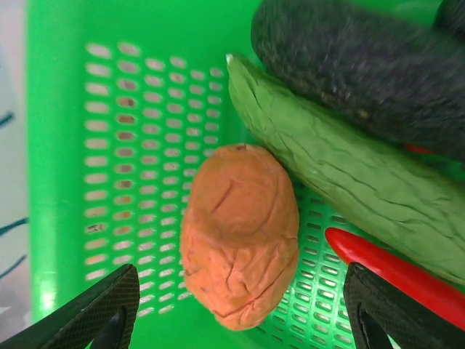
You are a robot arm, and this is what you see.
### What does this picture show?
It shows a close view into a green plastic basket of real or toy vegetables, with two dark gripper fingers at the bottom edge.

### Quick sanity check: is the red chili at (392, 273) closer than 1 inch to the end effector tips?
No

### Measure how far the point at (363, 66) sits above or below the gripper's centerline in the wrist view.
Up 2.5 inches

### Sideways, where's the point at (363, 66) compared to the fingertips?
Right 1.6 inches

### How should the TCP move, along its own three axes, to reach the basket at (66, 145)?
Left 2.7 inches, up 1.4 inches and forward 1.3 inches

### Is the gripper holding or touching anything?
The gripper doesn't appear to be holding anything; its dark fingers are open at the bottom of the view.

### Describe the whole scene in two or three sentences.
A bright green plastic basket with slotted sides holds several items that look like vegetables or toy vegetables. There is a lumpy orange-brown one, a long ridged green one, a smooth red one and a large dark one at the top right. A pale surface with some blue markings is visible outside the basket on the left.

